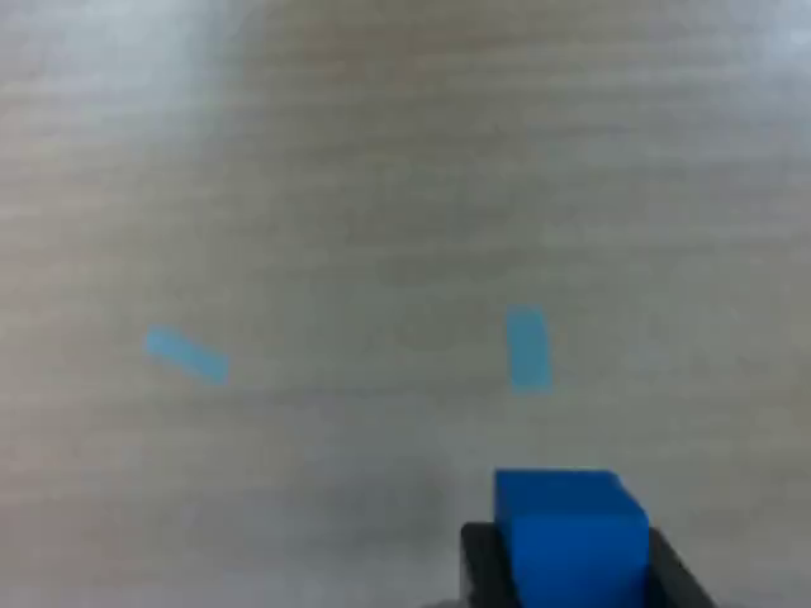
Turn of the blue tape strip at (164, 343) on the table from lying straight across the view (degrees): 28
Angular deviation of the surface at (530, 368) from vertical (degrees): 90
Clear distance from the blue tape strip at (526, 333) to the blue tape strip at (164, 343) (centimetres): 7.6
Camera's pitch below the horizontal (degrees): 75
